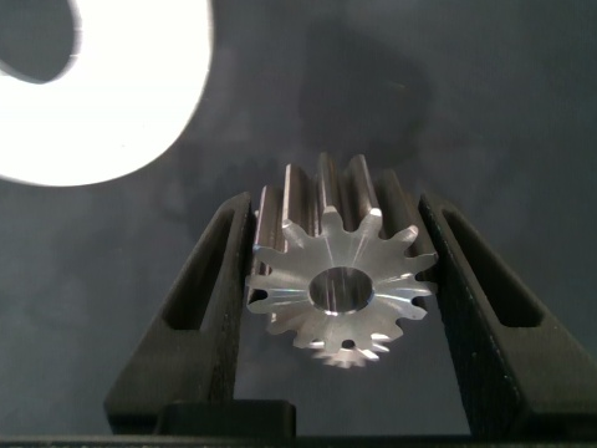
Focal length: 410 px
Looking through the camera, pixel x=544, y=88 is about 17 cm away.
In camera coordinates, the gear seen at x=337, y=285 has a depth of 11 cm.
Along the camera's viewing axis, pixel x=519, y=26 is 16 cm out.
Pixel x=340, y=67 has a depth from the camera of 17 cm.
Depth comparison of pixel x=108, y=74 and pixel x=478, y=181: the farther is pixel x=478, y=181.
